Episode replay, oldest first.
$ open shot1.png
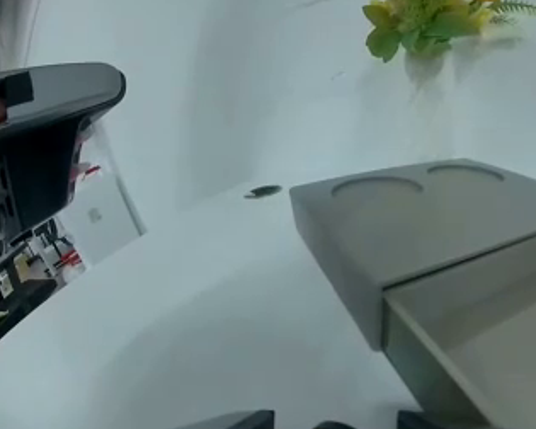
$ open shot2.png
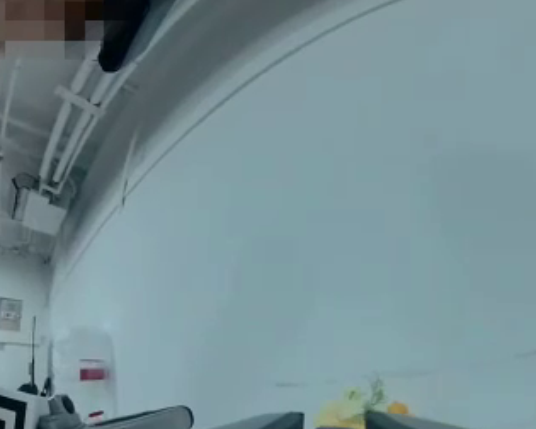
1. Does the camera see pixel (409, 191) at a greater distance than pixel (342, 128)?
No
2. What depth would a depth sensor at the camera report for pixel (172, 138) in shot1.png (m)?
About 0.775 m
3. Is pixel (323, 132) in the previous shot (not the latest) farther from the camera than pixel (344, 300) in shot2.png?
Yes
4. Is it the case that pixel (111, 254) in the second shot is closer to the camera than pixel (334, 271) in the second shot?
No
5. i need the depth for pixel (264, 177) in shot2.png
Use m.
About 0.494 m
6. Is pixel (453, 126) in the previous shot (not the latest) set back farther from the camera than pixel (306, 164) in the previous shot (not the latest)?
No
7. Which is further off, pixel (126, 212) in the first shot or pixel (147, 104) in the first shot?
Pixel (126, 212) in the first shot
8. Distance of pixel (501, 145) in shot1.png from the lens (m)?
About 0.274 m
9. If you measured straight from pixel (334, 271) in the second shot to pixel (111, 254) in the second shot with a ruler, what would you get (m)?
About 1.127 m
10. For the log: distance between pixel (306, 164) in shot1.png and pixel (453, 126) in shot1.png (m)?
About 0.275 m
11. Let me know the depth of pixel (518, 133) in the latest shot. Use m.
About 0.222 m
